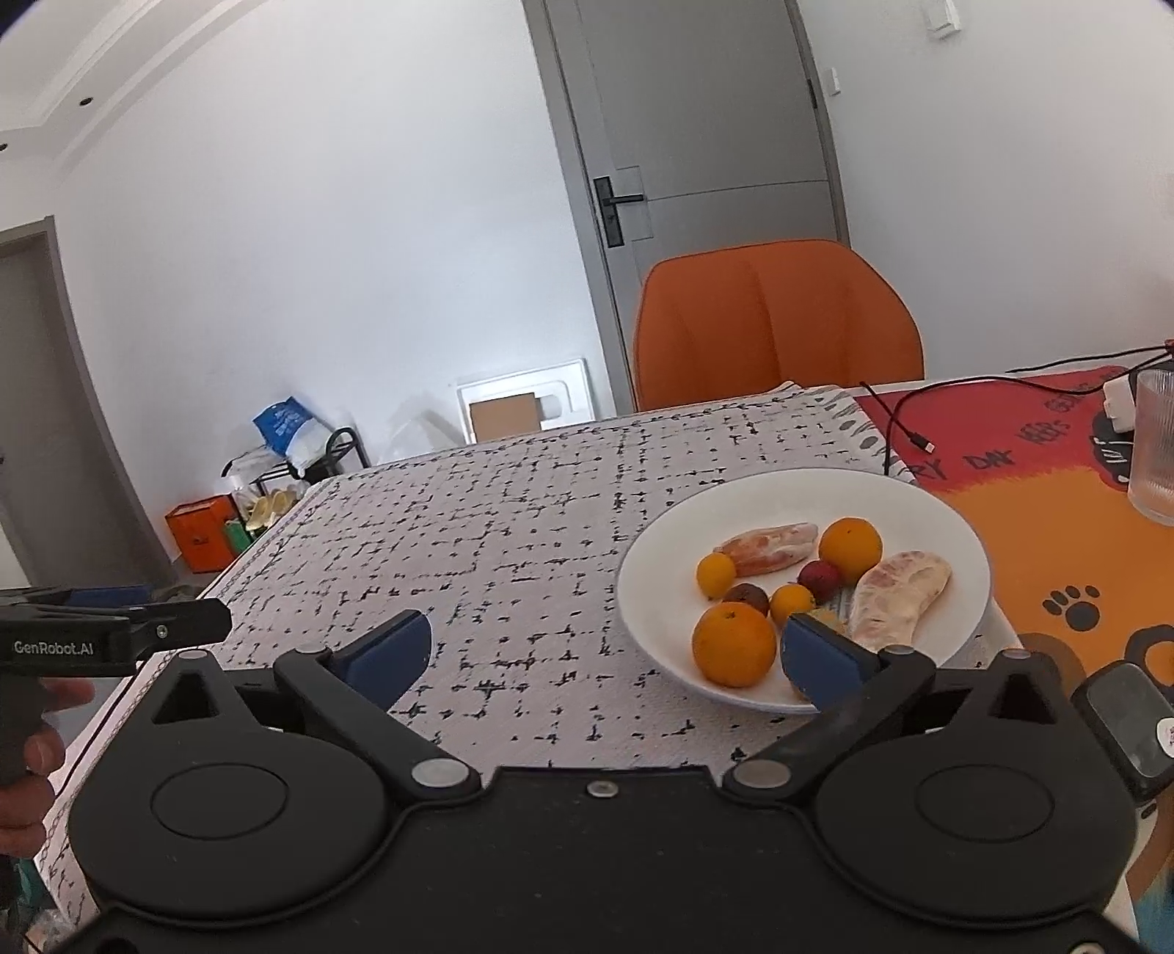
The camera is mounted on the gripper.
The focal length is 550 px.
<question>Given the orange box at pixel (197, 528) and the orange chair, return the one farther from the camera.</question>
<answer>The orange box.</answer>
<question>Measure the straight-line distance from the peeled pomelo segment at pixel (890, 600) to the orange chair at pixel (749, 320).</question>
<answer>67.3cm.</answer>
